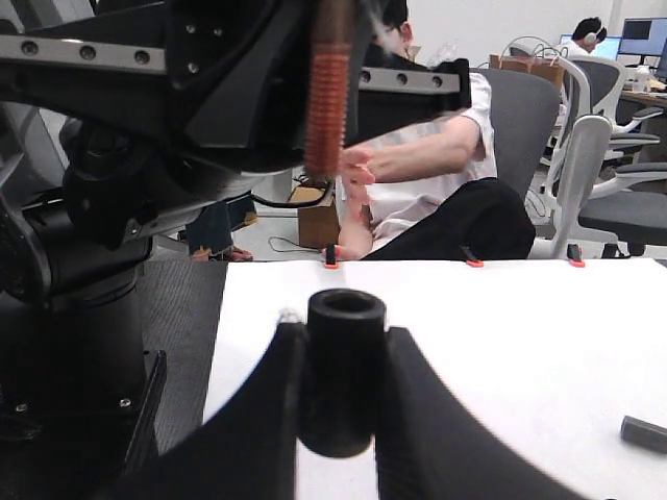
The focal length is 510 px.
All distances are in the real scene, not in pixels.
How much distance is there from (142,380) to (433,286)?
1.143 feet

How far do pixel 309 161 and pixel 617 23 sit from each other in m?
4.961

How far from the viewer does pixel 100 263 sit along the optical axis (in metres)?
0.327

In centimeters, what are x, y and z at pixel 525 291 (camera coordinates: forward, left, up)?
(61.9, -22.6, -7.9)

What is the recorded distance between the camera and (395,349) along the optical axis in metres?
0.102

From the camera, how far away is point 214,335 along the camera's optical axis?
49.5cm

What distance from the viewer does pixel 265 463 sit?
66mm

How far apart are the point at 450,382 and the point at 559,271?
313 millimetres

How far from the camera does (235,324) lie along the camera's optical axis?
515 mm

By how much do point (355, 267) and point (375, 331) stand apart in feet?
1.828

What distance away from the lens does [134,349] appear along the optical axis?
38.5 cm

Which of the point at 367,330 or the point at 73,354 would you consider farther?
the point at 73,354

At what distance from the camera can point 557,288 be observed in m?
0.628

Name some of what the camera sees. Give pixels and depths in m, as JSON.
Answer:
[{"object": "black cylindrical sleeve", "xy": [341, 375], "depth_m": 0.103}]

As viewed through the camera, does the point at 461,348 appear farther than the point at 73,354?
Yes

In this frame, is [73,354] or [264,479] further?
[73,354]

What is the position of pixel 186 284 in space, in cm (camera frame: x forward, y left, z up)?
(59.2, 17.9, -6.8)

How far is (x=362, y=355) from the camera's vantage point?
103mm
